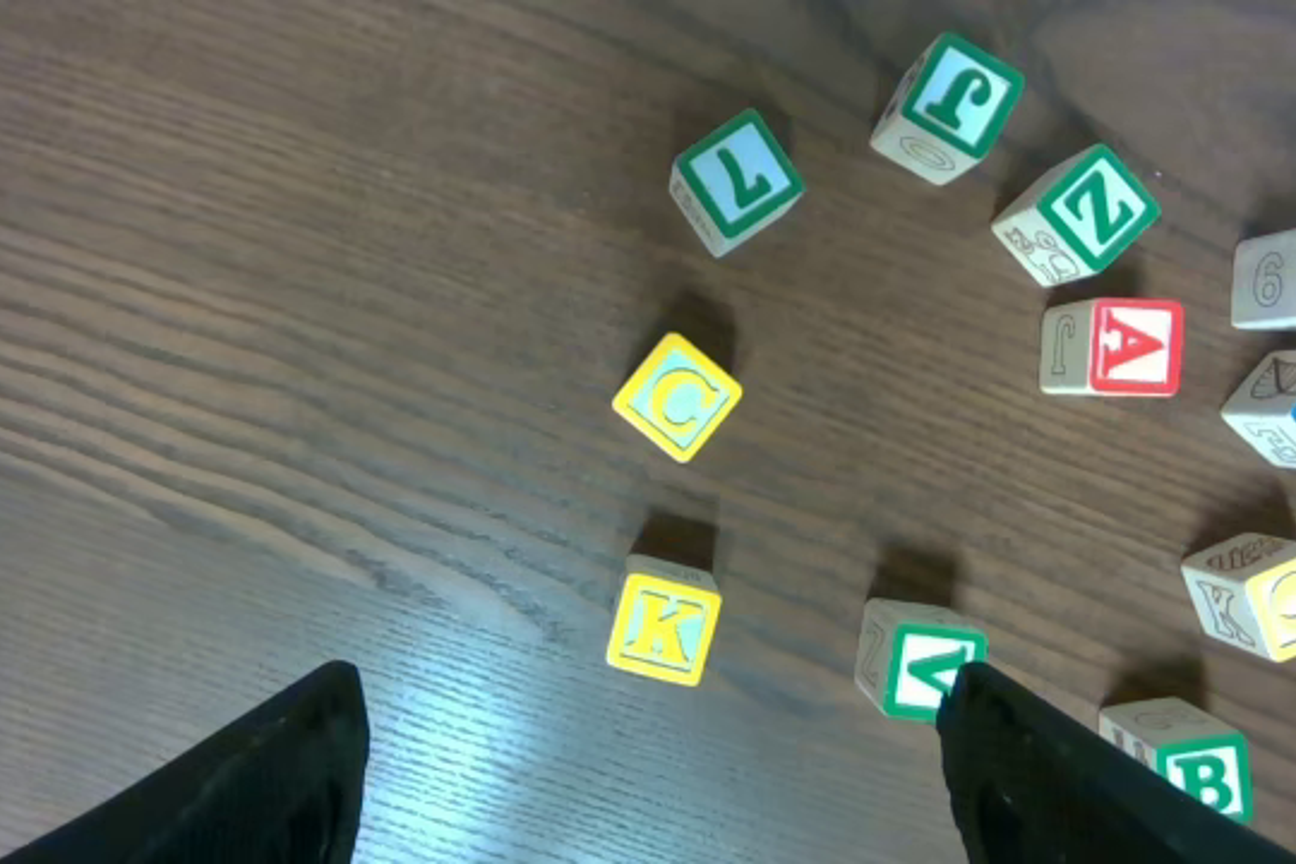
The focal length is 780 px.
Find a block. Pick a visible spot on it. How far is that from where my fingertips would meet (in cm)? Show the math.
Where the fingertips would meet: pixel (642, 708), depth ≈ 9.5 cm
Block: pixel (961, 87), depth ≈ 23.8 cm
Ahead = object depth - fingertip depth = 23.8 - 9.5 = 14.3 cm
Right of the fingertips ≈ 9.6 cm
Down from the fingertips ≈ -14.0 cm
Total distance = √(ahead² + right² + down²) = √(14.3² + 9.6² + (-14.0)²) = 22.2 cm
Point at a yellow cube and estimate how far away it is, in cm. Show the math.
Pixel: (678, 397)
Edges: (646, 436), (710, 358)
Apparent span = √((710 - 646)² + (436 - 358)²) = 101 px
Real span ≈ 3.1 cm
Distance from the camera = focal length × real span / apparent span = 780 × 3.1 / 101 = 23.9 cm
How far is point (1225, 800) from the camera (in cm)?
24.9
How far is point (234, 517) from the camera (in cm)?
26.5
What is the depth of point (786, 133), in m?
0.267
